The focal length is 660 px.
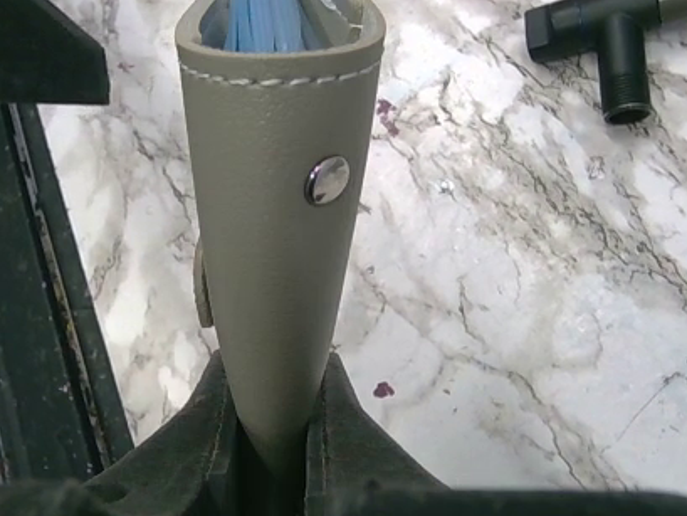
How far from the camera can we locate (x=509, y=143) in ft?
1.072

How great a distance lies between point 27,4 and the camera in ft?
0.530

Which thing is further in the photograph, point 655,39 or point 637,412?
point 655,39

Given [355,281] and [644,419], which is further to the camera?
[355,281]

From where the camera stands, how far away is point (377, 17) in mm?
79

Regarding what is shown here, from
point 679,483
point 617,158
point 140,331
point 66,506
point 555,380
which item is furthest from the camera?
point 140,331

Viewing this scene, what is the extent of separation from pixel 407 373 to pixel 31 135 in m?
0.334

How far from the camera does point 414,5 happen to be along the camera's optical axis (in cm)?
37.4

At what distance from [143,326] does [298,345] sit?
0.305 meters

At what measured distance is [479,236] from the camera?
1.042 feet

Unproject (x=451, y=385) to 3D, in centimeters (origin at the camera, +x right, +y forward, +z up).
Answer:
(4.9, 30.1, -5.8)

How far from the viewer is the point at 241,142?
0.075m

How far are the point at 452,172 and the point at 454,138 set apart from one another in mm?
19

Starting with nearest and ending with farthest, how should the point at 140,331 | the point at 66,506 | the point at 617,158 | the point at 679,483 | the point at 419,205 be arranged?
the point at 66,506 < the point at 679,483 < the point at 617,158 < the point at 419,205 < the point at 140,331

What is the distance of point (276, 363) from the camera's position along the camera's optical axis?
0.306ft

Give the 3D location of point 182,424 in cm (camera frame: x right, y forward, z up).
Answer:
(-2.5, 9.9, -2.5)

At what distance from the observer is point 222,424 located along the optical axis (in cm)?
9.9

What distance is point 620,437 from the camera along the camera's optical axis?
0.883 ft

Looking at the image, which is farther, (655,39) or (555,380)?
(655,39)

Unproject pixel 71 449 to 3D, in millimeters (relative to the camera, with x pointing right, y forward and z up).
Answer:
(-157, 369, -111)

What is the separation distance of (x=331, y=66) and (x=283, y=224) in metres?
0.020

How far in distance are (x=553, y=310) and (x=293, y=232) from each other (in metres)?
0.236

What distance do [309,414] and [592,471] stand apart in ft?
0.680
